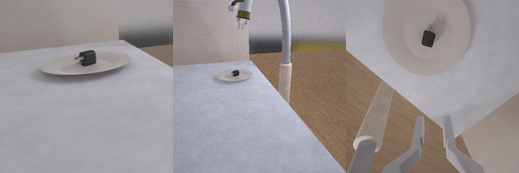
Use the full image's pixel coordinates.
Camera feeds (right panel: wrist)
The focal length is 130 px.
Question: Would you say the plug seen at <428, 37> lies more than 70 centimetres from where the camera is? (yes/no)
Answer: no

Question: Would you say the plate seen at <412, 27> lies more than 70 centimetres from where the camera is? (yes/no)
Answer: no

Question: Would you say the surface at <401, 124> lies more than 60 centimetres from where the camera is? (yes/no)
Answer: yes

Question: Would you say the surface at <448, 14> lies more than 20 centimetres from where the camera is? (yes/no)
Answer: yes

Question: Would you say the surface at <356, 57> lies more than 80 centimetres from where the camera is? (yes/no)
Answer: no

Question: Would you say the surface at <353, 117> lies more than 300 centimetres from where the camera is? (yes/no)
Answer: no

